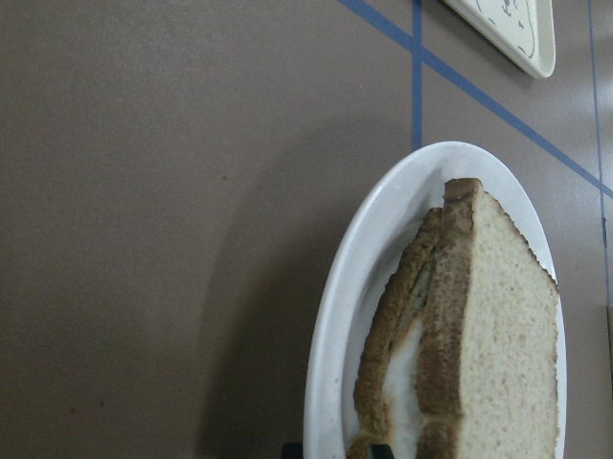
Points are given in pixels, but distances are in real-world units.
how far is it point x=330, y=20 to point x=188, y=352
approximately 15.6 cm
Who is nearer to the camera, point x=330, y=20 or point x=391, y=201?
point x=391, y=201
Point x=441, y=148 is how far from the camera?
approximately 19.0 cm
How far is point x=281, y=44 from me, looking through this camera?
approximately 18.0 cm
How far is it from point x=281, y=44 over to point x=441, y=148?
approximately 7.9 cm
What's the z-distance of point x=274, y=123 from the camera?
approximately 17.4 cm
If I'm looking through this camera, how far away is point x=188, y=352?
approximately 14.2 cm
